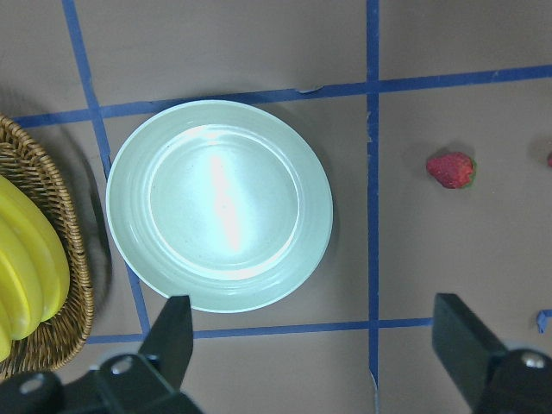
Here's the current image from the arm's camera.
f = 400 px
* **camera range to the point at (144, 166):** 35 centimeters
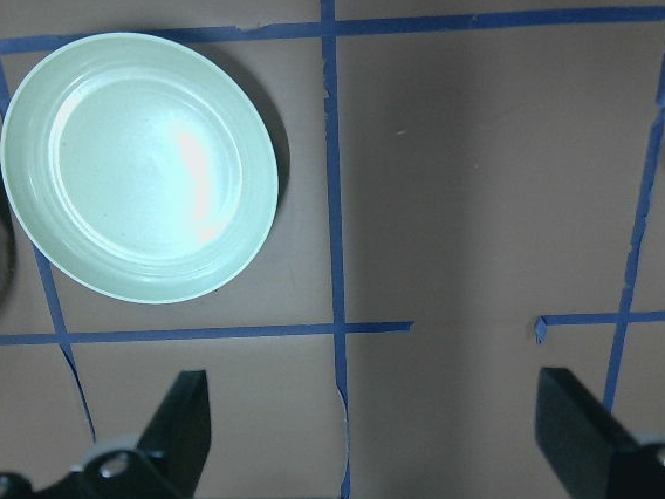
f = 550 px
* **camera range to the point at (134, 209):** 42 centimeters
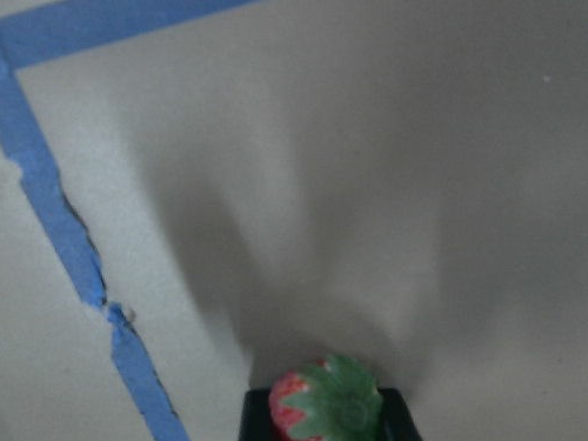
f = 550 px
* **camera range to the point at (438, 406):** 16 centimeters
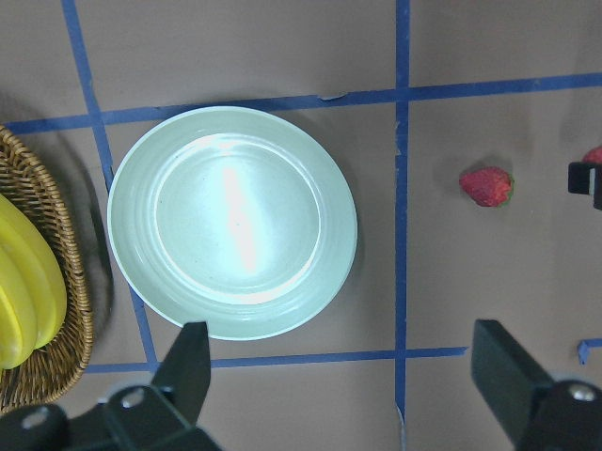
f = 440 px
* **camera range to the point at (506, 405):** 12 centimeters
